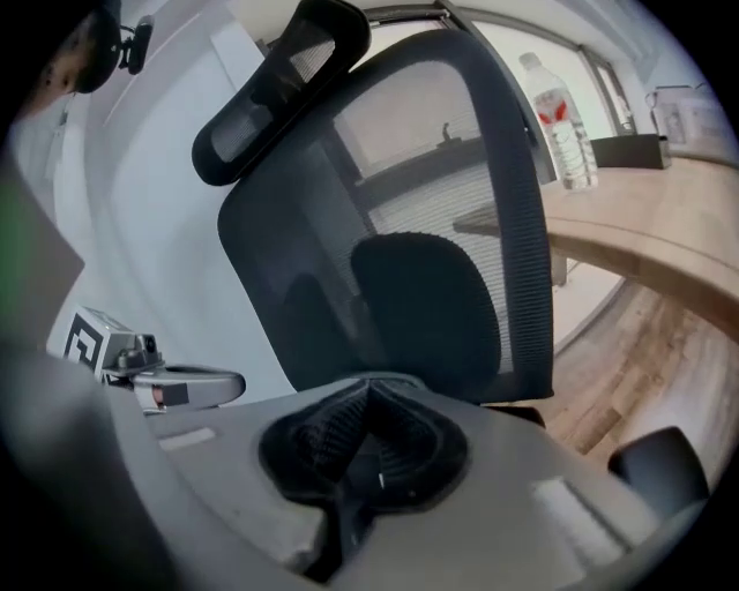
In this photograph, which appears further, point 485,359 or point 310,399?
point 485,359

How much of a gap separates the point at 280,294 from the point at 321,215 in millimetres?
151

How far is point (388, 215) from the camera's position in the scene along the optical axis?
0.561ft

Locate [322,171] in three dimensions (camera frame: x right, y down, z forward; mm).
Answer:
(-60, -152, 184)

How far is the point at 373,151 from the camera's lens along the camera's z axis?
156mm

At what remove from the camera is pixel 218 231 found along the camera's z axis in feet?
0.993

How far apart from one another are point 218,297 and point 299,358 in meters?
0.311

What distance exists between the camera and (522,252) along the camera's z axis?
125 millimetres

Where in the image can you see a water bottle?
(560, 110)

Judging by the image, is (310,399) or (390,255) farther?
(390,255)

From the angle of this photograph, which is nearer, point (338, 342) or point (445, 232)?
point (445, 232)

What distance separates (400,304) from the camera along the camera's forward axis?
19.3 cm

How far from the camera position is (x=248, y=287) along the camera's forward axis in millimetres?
306

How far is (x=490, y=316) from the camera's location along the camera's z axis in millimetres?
154

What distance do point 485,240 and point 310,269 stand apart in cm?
21.0

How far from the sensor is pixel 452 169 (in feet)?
0.439

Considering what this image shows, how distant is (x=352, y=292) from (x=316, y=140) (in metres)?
0.203

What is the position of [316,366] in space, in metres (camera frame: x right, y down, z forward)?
(-0.095, 0.124, 0.285)
